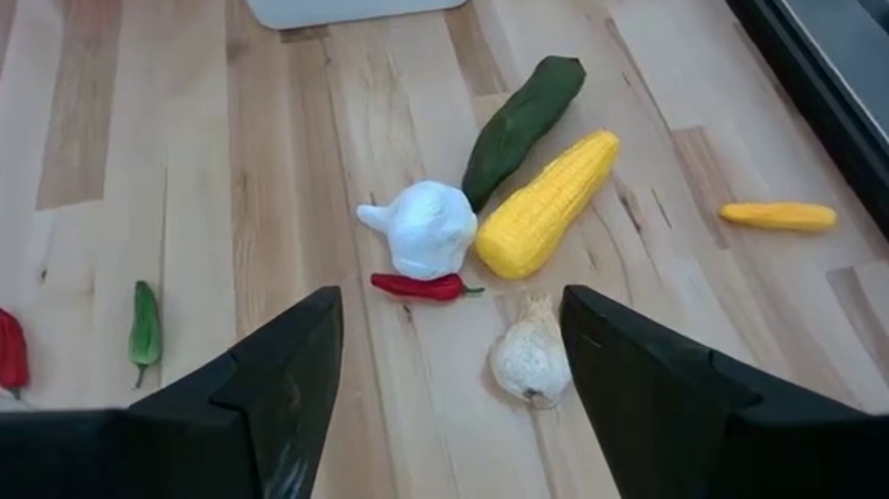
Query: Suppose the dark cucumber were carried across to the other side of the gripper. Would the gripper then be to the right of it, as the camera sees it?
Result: yes
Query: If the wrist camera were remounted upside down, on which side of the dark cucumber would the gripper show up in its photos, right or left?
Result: right
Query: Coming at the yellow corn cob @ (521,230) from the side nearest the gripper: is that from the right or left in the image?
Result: left
